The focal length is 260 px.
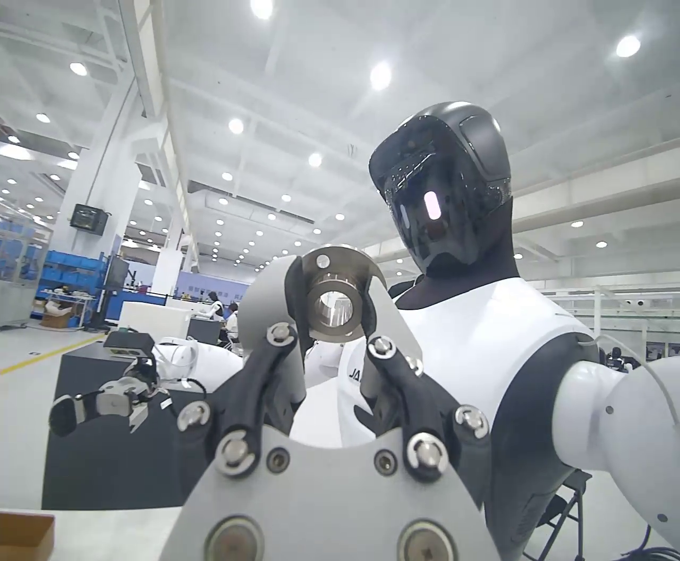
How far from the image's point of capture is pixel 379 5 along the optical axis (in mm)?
3201

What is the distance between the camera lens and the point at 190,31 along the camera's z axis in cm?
380.1

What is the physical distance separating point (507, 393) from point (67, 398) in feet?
1.93

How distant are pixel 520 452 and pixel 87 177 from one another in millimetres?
7662

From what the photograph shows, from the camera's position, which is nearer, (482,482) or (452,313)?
(482,482)

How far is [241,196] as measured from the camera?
777.1 cm

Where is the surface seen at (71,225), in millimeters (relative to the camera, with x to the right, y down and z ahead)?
(-5651, -1274, 5156)

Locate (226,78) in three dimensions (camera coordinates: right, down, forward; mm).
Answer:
(-1938, -3782, 4478)

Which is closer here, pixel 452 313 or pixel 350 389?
pixel 452 313

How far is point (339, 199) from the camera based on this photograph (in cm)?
702.8

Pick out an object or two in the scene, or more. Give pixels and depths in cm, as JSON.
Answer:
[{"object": "monitor", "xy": [87, 218], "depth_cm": 529.1}]

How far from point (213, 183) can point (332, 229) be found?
3.84 meters

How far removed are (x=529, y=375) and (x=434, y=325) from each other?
100mm

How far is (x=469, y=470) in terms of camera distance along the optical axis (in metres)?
0.06

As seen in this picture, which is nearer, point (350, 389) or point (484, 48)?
point (350, 389)

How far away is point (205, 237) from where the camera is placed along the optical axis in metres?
8.21

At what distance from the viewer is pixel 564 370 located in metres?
0.22

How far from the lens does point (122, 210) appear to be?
19.028 feet
